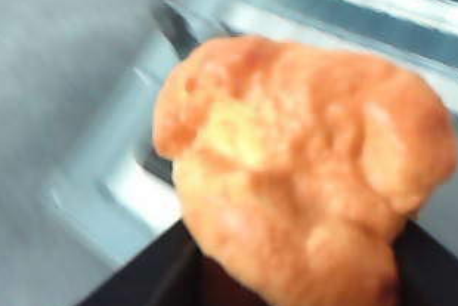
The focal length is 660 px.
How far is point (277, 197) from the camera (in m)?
0.09
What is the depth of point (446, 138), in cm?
10.1
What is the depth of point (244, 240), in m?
0.09
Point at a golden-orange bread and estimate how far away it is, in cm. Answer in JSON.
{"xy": [305, 151], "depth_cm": 9.8}
